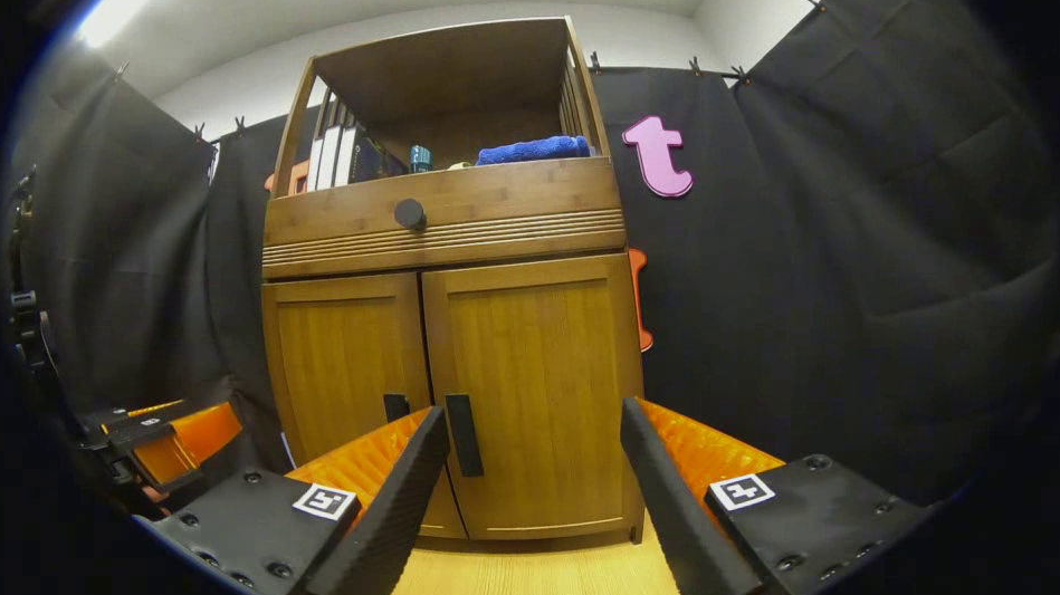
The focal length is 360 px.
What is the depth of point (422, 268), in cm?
48.4
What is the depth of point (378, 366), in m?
0.445
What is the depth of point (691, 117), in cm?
105.8
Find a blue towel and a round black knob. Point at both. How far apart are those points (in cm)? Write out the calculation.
Blue towel: pixel (560, 146), depth ≈ 54.7 cm
Round black knob: pixel (411, 216), depth ≈ 45.0 cm
Difference in the image plane ≈ 24.7 cm
Depth difference = 54.7 − 45.0 = 9.7 cm
Total distance = √(difference in the image plane² + depth difference²) = √(24.7² + 9.7²) = 26.5 cm
